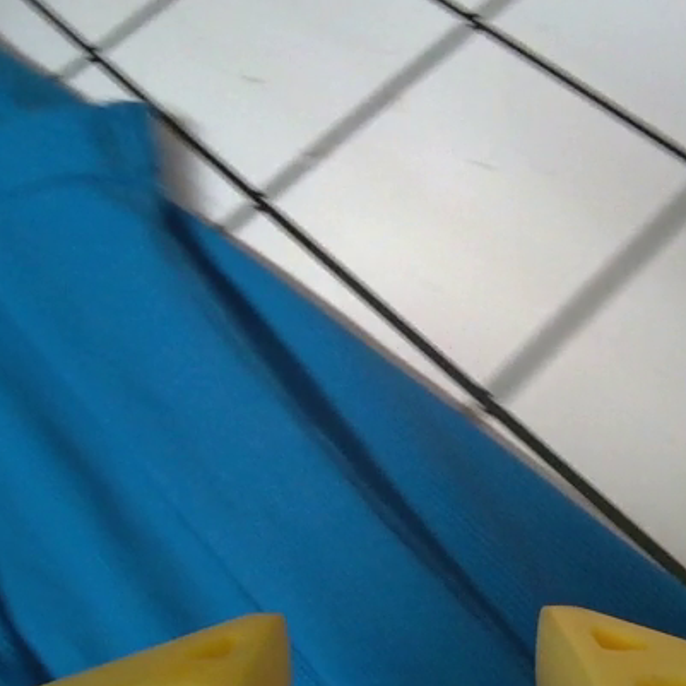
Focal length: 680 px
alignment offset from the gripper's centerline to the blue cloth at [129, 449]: Left: 7.6 cm and down: 2.3 cm
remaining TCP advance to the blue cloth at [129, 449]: 9.1 cm
